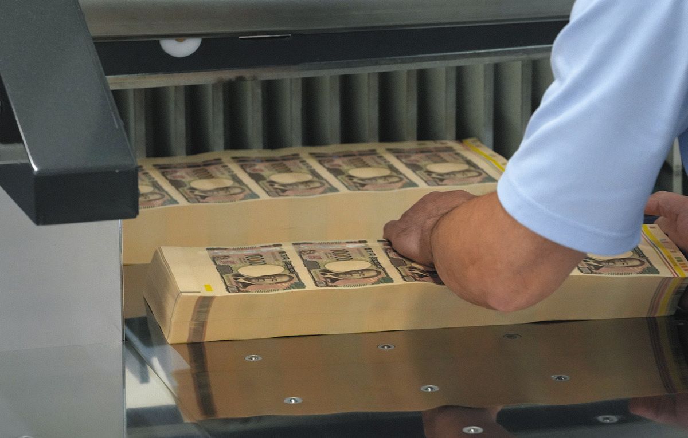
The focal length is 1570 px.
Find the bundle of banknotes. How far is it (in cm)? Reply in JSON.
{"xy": [296, 190], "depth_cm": 147.2}
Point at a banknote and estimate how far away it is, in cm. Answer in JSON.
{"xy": [440, 165], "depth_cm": 155.4}
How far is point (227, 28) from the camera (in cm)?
133.0
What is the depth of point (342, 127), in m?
1.649
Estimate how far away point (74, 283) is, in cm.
120.2
